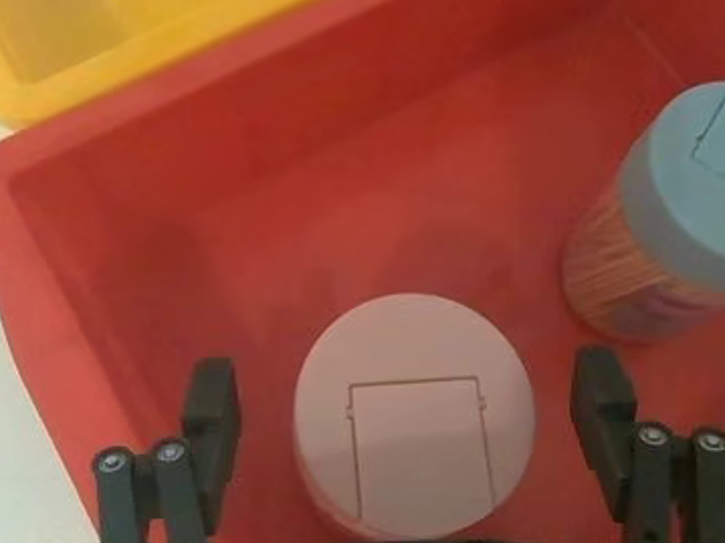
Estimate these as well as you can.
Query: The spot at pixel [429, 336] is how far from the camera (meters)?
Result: Approximately 0.165 meters.
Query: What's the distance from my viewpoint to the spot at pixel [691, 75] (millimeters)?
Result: Depth: 274 millimeters.
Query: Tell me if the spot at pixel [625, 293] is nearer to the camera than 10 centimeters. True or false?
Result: false
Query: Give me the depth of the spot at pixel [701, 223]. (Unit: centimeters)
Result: It's 17.9 centimeters away.
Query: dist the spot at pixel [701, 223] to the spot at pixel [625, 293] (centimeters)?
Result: Estimated: 4.4 centimeters.
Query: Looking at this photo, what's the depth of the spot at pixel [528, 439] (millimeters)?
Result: Somewhere near 160 millimeters.
